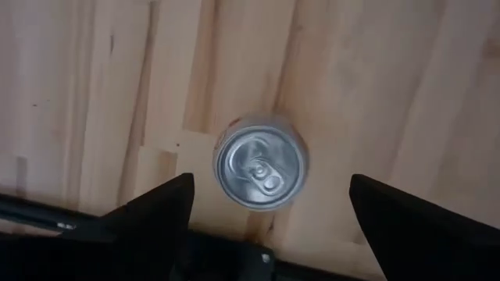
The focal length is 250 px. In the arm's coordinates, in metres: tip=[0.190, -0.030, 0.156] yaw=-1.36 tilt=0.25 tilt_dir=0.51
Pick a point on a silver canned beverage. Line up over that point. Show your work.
Silver canned beverage: at (258, 163)
Going straight down, the gripper lands at: (274, 165)
Offset right in the picture ~ -0.010 m
Offset up in the picture ~ 0.001 m
Picture right, in the arm's axes = (cos(yaw), sin(yaw)) = (cos(-1.36), sin(-1.36)) = (0.209, -0.978)
Picture up, in the arm's axes = (-sin(yaw), cos(yaw)) = (0.978, 0.209)
Move = offset right * picture right + offset up * picture up = -0.010 * (0.209, -0.978) + 0.001 * (0.978, 0.209) = (-0.001, 0.010) m
New position = tip + move = (0.190, -0.030) + (-0.001, 0.010) = (0.189, -0.020) m
Length of the move = sqrt((-0.001)**2 + 0.010**2) = 0.010 m
Lined up already (within 0.02 m)? 0.010 < 0.02, so yes
